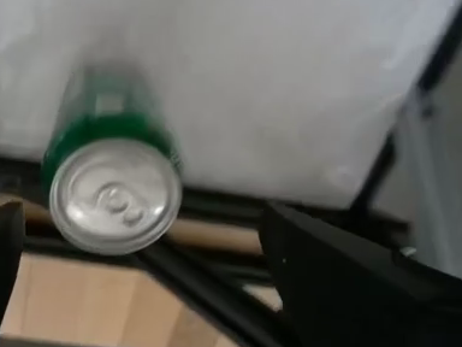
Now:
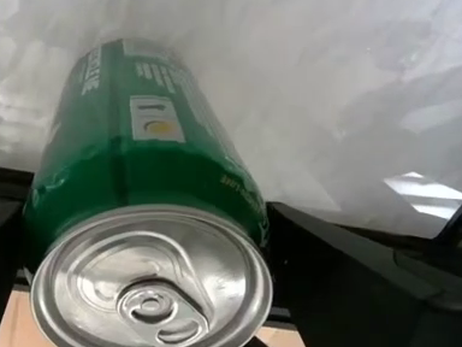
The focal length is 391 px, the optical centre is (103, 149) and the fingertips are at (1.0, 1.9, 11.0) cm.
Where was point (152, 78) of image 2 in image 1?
[112, 85]
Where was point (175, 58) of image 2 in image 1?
[136, 77]
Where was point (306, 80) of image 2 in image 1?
[237, 95]
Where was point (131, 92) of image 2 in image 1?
[98, 91]
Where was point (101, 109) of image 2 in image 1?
[81, 101]
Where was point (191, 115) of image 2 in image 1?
[135, 101]
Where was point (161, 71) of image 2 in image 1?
[120, 81]
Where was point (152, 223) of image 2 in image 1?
[111, 151]
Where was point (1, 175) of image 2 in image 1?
[23, 163]
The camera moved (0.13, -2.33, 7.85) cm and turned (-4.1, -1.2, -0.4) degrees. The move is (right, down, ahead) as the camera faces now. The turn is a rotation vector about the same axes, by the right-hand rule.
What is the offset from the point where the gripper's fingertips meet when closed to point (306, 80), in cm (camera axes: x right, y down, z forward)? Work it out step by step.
Same point in image 1: (237, 95)
Lens distortion: small
Without the rotation = (237, 95) rotated by (4.1, 1.2, 0.4) degrees = (248, 67)
Parallax in x = 248 - 306 = -58 px
Pixels from centre = 248 - 103 = 145 px
Depth = (focal length * move right - pixels from centre * move ahead) / parallax = (391 * 0.13 - 145 * 7.85) / (-58) = (50.83 - 1138.25) / (-58) = -1087.42 / (-58) = 18.7 cm
Right of the camera ~ 9.8 cm
Down from the camera ~ -3.4 cm
From the fingertips = (right, down, depth) - fingertips = (9.8, -3.4, 18.7) - (1.0, 1.9, 11.0) = (8.8, -5.3, 7.7) cm
Between the fingers? no
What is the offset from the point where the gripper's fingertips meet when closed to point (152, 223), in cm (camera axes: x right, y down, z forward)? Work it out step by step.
Same point in image 1: (111, 151)
Lens distortion: small
Without the rotation = (111, 151) rotated by (4.1, 1.2, 0.4) degrees = (119, 123)
Parallax in y = 123 - 223 = -100 px
Pixels from centre = 123 - 149 = -26 px
Depth = (focal length * move down - pixels from centre * move ahead) / parallax = (391 * (-2.33) - (-26) * 7.85) / (-100) = (-911.03 - (-204.1)) / (-100) = -706.93 / (-100) = 7.1 cm
Right of the camera = (x - centre x) * depth / focal length = (152 - 103) * 7.1 / 391 = 0.9 cm
Down from the camera = (y - centre y) * depth / focal length = (223 - 149) * 7.1 / 391 = 1.3 cm
From the fingertips = (right, down, depth) - fingertips = (0.9, 1.3, 7.1) - (1.0, 1.9, 11.0) = (-0.1, -0.6, -3.9) cm
Between the fingers? no
